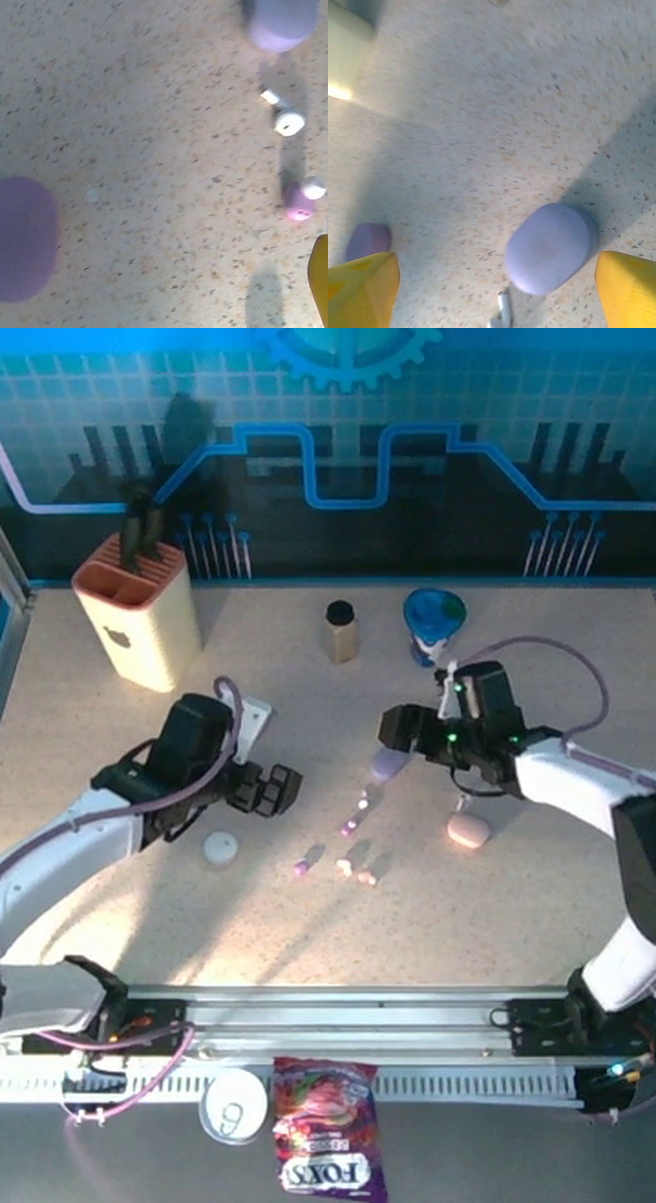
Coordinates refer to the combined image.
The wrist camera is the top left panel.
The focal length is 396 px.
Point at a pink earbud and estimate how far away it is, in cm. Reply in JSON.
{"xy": [300, 202], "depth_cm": 21.4}
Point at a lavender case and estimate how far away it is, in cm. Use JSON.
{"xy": [281, 4], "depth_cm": 23.9}
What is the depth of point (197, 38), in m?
0.258
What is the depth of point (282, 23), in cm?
23.6
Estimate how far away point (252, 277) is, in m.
0.214
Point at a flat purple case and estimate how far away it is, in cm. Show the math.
Location: (15, 239)
Edge pixels: (15, 176), (15, 302)
Span in pixels = 302 - 176 = 126 px
Actual span ~ 5.8 cm
Depth = focal length * actual span / span in pixels = 396 * 5.8 / 126 = 18.2 cm
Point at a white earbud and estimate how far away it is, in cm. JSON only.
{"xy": [284, 117], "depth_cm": 23.3}
